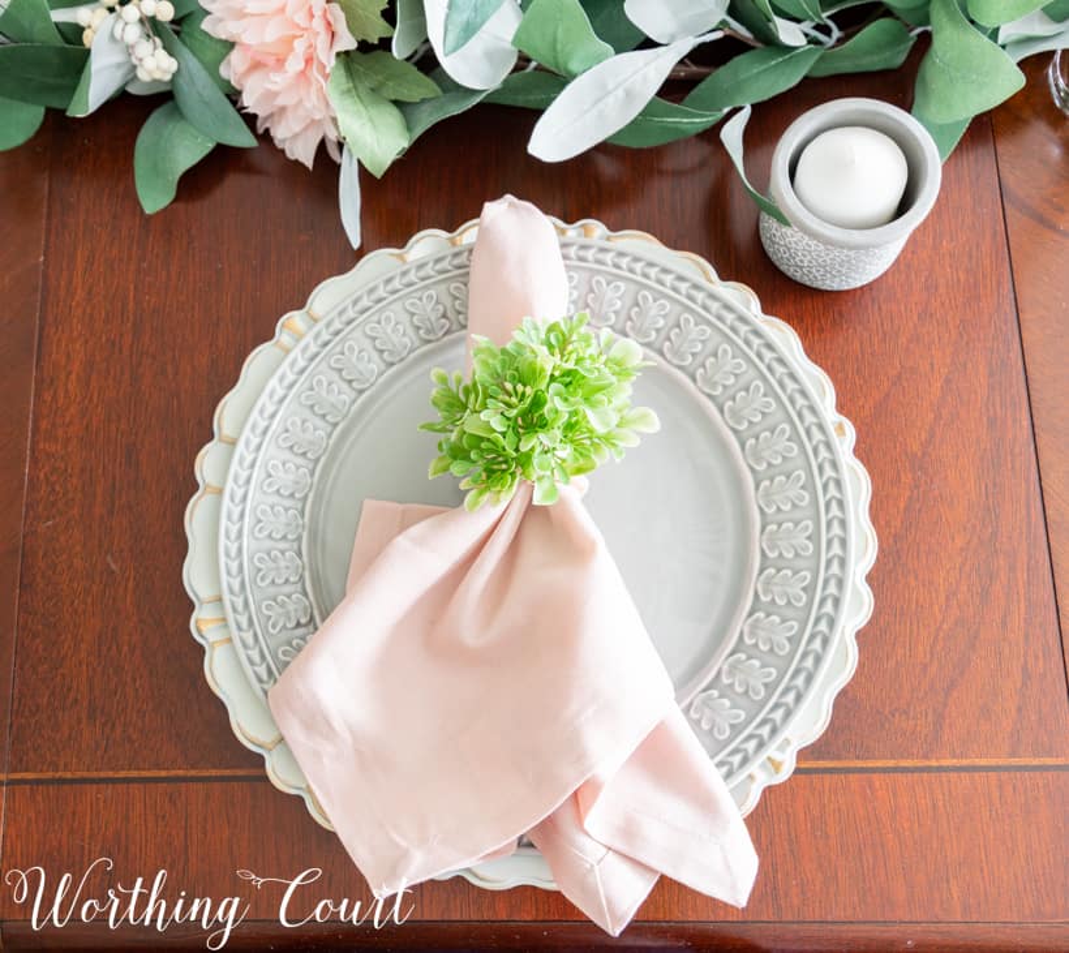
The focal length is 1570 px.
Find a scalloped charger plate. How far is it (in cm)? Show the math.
Position in the image: (669, 513)
Edges: (200, 455), (872, 533)
Span in the image = √((872 − 200)² + (533 − 455)²) = 677 px
Actual span ≈ 30.4 cm
Depth = focal length × actual span / span in the image = 1570 × 30.4 / 677 = 70.5 cm
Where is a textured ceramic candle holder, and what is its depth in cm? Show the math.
Position in the image: (834, 243)
Edges: (797, 280), (901, 110)
Span in the image = √((901 − 797)² + (280 − 110)²) = 199 px
Actual span ≈ 8.9 cm
Depth = focal length × actual span / span in the image = 1570 × 8.9 / 199 = 70.2 cm
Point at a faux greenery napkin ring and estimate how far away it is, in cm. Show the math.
Position in the image: (537, 410)
Edges: (430, 464), (647, 363)
Span in the image = √((647 − 430)² + (464 − 363)²) = 239 px
Actual span ≈ 9.6 cm
Depth = focal length × actual span / span in the image = 1570 × 9.6 / 239 = 63.1 cm
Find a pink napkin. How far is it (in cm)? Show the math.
Position in the image: (503, 682)
Edges: (483, 213), (613, 932)
Span in the image = √((613 − 483)² + (932 − 213)²) = 731 px
Actual span ≈ 30.3 cm
Depth = focal length × actual span / span in the image = 1570 × 30.3 / 731 = 65.1 cm
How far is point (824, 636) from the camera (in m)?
0.674
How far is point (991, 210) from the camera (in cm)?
75.9
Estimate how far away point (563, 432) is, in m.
0.625
